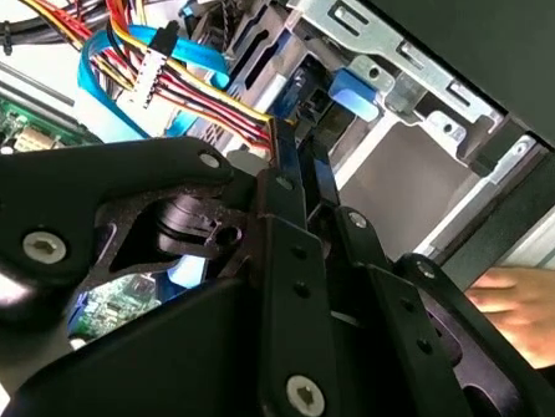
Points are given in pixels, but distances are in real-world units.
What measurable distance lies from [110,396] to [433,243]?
0.149m

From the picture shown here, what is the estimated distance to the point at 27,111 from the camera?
0.931 feet

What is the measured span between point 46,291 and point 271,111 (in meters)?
0.117

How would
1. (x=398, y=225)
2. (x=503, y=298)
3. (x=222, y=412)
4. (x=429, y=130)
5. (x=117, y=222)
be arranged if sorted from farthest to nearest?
(x=503, y=298) → (x=398, y=225) → (x=429, y=130) → (x=117, y=222) → (x=222, y=412)

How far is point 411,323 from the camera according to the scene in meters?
0.093

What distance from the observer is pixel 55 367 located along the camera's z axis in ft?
0.204

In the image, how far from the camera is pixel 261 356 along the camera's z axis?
0.229ft

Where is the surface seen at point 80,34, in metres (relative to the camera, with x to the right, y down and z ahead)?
(-0.087, -0.077, 0.209)

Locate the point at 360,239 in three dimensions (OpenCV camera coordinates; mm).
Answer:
(20, 7, 121)

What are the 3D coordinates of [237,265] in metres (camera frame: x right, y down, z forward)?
(-0.008, 0.012, 0.101)

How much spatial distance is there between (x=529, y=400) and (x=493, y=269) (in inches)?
14.40

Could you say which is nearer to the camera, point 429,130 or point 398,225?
point 429,130

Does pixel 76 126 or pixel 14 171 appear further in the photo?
pixel 76 126

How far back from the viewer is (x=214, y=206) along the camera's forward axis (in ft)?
0.366

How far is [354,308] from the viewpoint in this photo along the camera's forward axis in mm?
104

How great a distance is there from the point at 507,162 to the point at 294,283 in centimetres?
11.9

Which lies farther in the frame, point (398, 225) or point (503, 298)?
point (503, 298)

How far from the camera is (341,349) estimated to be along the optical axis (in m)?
0.089

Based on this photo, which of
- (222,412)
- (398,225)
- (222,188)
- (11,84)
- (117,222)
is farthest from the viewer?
(11,84)

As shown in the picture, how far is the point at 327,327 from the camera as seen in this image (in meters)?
0.080

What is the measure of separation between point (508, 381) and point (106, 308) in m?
0.323

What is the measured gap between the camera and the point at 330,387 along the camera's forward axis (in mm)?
70

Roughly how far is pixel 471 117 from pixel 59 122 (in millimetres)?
237
